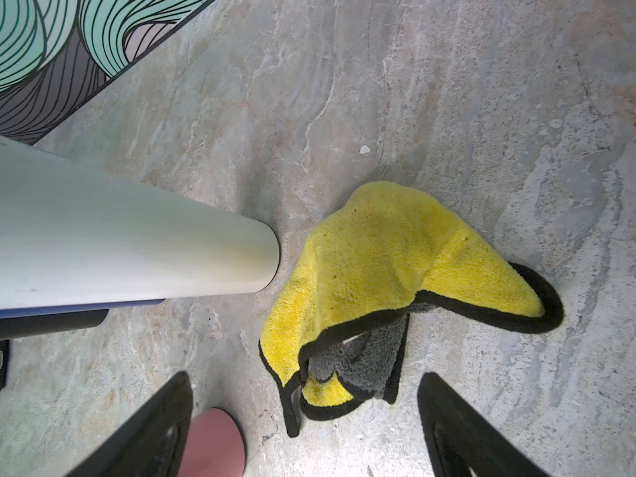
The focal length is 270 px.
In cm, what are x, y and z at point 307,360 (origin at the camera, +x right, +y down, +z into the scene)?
(-0.8, 7.7, 18.2)

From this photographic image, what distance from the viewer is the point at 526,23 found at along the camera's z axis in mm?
196

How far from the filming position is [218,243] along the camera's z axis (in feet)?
0.581

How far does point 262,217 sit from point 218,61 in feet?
0.654

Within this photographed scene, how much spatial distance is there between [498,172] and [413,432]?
0.177 m

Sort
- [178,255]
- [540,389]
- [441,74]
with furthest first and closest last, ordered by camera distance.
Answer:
[441,74]
[540,389]
[178,255]

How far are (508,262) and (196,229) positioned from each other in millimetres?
197

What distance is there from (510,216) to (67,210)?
0.241 metres

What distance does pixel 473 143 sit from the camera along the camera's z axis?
0.199 metres

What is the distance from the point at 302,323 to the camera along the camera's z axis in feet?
0.621

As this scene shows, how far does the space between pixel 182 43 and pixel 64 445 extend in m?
0.531

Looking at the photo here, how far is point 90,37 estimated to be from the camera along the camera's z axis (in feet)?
1.243

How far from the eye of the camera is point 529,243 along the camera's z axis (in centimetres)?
18.1

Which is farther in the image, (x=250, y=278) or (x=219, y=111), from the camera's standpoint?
(x=219, y=111)

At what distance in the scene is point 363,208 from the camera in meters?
0.167

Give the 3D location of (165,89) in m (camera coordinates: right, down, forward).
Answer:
(-0.207, -0.189, 0.349)

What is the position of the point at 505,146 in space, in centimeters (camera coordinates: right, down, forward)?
(12.8, -5.9, 19.2)

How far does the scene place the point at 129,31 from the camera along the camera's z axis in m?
0.382

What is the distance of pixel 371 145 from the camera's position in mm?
228

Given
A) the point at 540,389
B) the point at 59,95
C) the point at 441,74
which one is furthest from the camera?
the point at 59,95

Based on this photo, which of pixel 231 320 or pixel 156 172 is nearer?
pixel 231 320

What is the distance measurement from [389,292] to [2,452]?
26.50 inches

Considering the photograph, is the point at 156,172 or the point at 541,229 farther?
the point at 156,172
